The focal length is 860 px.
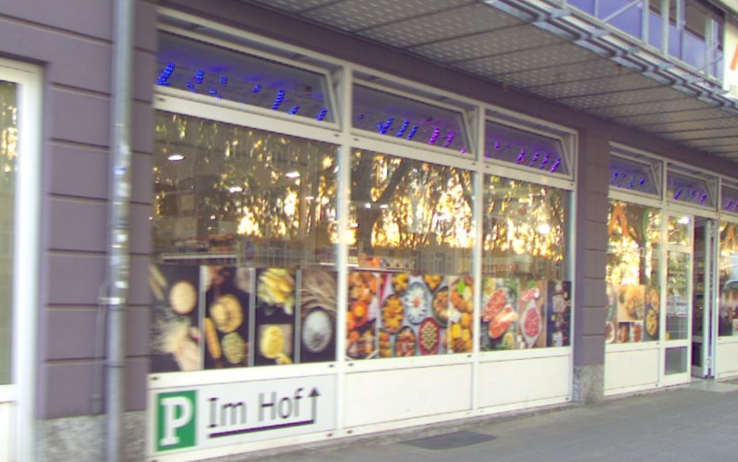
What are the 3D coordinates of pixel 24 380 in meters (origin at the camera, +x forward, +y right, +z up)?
(4.78, -2.01, -0.83)

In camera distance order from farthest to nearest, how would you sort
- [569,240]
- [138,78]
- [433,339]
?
[569,240]
[433,339]
[138,78]

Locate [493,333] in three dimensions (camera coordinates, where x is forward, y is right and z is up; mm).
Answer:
(8669, 1205, -985)

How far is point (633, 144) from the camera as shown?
1123 centimetres

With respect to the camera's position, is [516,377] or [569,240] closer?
[516,377]

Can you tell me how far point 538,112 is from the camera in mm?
9382

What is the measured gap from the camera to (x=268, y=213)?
22.0 m

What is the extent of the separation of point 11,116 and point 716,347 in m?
11.6

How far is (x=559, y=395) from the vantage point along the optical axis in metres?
9.66

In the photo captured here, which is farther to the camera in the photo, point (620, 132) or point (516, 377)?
point (620, 132)

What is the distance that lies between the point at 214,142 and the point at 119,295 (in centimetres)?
671

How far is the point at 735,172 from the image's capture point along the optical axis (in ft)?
45.2

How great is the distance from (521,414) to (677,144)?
4.73 m

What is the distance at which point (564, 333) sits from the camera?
9.79 meters

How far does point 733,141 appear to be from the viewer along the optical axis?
1219 centimetres

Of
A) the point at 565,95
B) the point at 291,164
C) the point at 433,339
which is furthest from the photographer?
the point at 291,164

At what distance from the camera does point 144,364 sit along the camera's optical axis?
5.26 m

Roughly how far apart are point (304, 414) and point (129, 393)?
1.76 m

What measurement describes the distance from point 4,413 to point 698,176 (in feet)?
36.9

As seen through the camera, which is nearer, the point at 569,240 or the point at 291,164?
the point at 569,240

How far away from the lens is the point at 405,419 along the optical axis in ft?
24.8

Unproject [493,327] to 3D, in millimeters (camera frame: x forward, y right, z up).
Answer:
(8607, 1194, -918)

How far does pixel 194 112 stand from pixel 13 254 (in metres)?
1.60
